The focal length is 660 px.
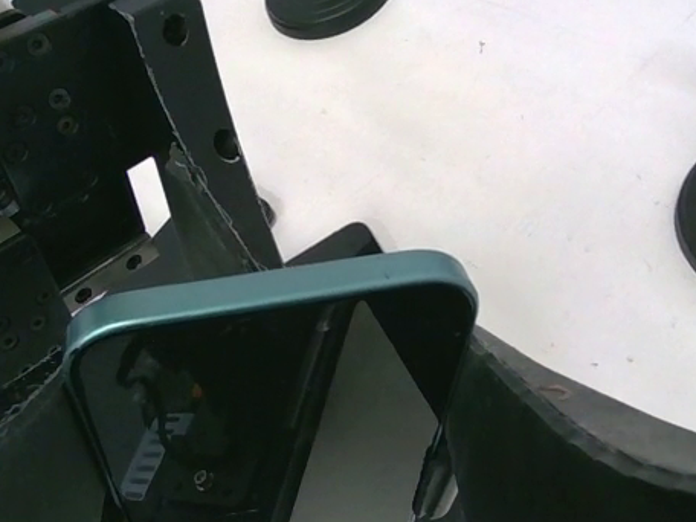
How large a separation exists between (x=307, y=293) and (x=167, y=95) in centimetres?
8.7

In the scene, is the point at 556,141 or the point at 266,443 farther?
the point at 556,141

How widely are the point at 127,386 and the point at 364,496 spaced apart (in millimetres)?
59

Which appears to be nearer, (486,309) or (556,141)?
(486,309)

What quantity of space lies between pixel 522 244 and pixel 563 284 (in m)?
0.034

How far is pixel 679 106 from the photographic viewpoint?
413mm

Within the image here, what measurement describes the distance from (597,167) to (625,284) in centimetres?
7.8

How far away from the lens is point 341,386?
0.388 feet

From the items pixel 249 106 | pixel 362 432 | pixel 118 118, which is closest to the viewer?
pixel 362 432

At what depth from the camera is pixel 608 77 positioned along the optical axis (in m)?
0.436

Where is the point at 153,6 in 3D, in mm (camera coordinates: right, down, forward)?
(-48, -62, 156)

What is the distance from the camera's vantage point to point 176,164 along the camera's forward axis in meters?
0.180

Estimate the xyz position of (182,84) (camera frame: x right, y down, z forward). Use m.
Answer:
(-0.043, -0.046, 0.167)

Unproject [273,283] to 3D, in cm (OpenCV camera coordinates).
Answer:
(-1.2, 0.4, 10.6)

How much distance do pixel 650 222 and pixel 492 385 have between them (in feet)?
1.010

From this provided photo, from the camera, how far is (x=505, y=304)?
0.384m

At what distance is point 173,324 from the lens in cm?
10.0

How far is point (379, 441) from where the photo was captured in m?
0.131

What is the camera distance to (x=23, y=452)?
0.289 ft

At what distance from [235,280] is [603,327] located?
30.0cm

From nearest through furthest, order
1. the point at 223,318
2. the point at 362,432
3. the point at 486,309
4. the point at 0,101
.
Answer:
the point at 223,318, the point at 362,432, the point at 0,101, the point at 486,309

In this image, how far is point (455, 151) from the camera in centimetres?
44.2

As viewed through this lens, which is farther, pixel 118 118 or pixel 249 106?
pixel 249 106
